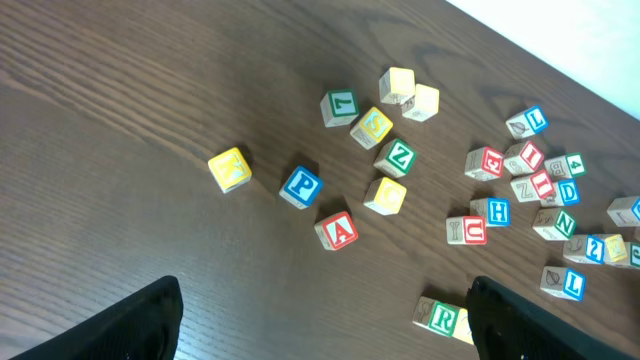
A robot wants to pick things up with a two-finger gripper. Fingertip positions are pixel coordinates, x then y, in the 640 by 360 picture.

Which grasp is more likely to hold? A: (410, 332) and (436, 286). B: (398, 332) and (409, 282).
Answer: A

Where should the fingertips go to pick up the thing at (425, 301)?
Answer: [[431, 341], [440, 291]]

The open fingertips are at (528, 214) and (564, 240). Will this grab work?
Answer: Yes

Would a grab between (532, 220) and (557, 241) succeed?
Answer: Yes

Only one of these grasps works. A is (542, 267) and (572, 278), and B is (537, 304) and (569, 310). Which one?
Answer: A

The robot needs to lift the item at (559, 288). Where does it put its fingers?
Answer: [[551, 313], [558, 251]]

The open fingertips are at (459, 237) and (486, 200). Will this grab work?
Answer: No

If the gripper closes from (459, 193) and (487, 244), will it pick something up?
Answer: Yes

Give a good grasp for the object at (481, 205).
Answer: [[460, 198], [483, 245]]

